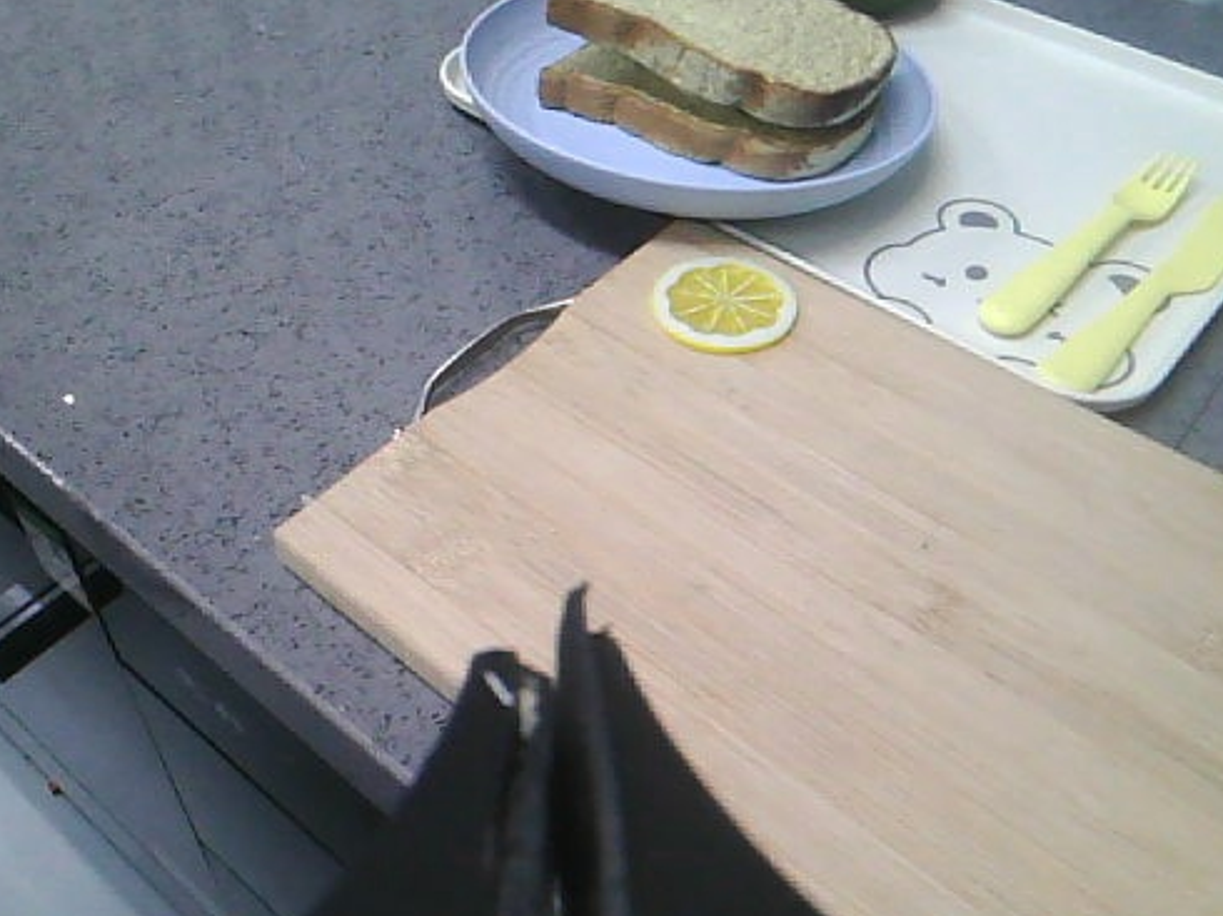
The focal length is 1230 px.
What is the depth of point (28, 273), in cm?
54.2
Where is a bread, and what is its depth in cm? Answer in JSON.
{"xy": [747, 38], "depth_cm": 54.8}
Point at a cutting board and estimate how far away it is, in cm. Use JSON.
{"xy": [992, 657], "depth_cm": 38.1}
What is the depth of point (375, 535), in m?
0.417
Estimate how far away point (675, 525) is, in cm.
41.9
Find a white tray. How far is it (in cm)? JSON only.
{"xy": [1052, 108], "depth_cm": 62.2}
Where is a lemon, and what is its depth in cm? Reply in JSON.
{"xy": [720, 305], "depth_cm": 49.4}
